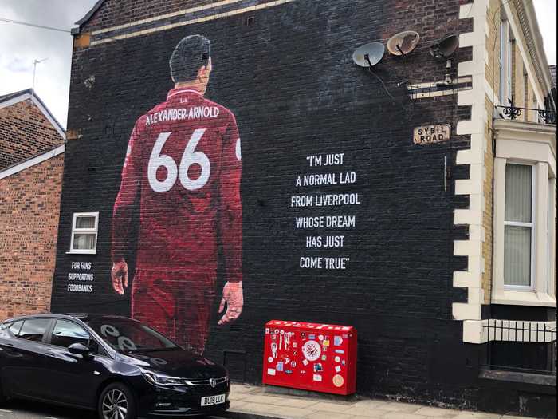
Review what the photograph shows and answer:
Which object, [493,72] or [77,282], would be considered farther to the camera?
[77,282]

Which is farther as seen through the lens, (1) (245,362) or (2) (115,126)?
(2) (115,126)

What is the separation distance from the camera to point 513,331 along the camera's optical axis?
10.6m

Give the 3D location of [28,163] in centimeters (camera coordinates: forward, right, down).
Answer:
(1545, -601, -111)

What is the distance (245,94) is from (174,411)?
671cm

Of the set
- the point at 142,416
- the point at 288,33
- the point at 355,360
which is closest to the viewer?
the point at 142,416

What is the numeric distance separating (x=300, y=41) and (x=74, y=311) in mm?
7671

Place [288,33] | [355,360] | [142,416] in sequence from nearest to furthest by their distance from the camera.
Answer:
[142,416] → [355,360] → [288,33]

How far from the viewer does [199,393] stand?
8.58m

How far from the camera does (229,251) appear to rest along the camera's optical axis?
1258 centimetres

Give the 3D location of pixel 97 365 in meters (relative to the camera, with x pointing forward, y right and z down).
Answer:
(8.67, -2.44, 2.10)

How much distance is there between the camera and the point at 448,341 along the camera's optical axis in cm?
1022

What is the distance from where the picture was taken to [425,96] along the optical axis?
11031 mm

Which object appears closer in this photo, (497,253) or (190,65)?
(497,253)

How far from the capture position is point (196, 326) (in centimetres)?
1275

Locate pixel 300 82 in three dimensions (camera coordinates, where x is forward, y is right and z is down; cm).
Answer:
(1230, 42, -242)

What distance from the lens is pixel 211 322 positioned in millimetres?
12586

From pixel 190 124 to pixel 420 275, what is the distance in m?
5.79

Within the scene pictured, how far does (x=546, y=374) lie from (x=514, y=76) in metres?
6.60

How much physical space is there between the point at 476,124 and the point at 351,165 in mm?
2279

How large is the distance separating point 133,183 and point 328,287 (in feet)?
16.7

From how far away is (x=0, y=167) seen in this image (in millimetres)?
18984

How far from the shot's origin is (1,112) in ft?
64.2
